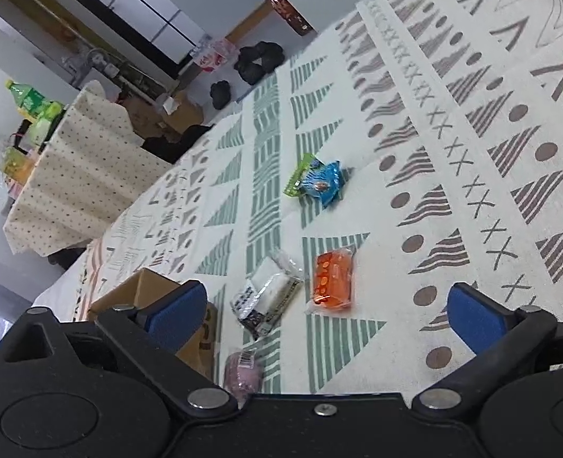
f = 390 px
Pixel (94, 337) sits 83 millimeters from the camera.
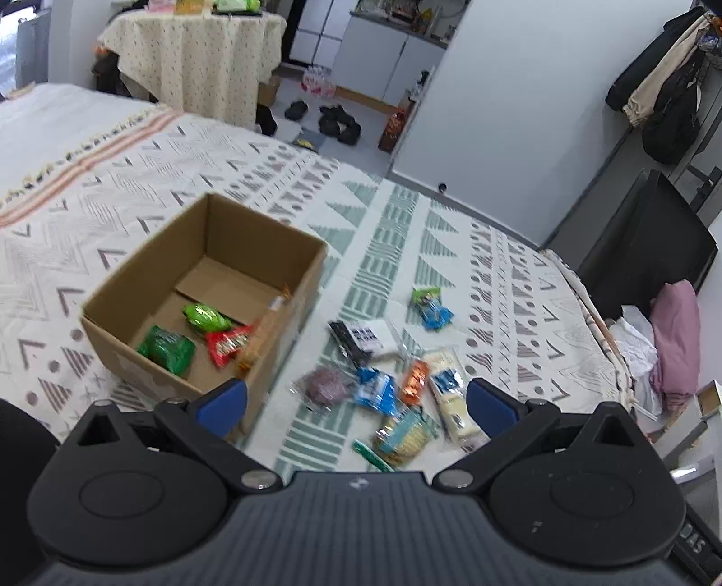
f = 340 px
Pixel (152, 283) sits 291 millimeters from the camera.
